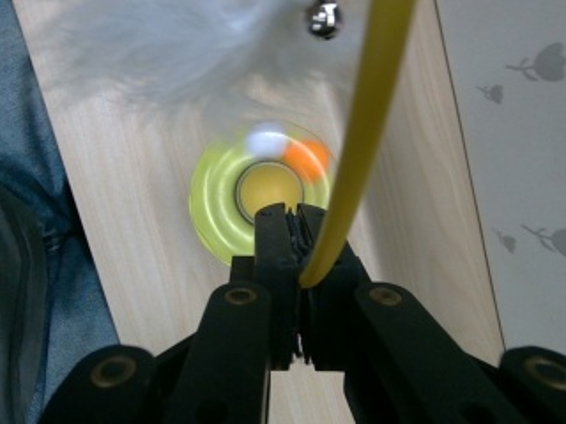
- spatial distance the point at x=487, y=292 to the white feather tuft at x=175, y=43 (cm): 29
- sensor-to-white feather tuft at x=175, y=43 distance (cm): 26
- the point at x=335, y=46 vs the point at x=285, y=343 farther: point at x=335, y=46
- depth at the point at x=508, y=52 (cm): 22
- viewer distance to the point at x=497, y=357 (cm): 31
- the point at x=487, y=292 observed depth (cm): 30
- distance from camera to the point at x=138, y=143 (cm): 27
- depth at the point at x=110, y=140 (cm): 26
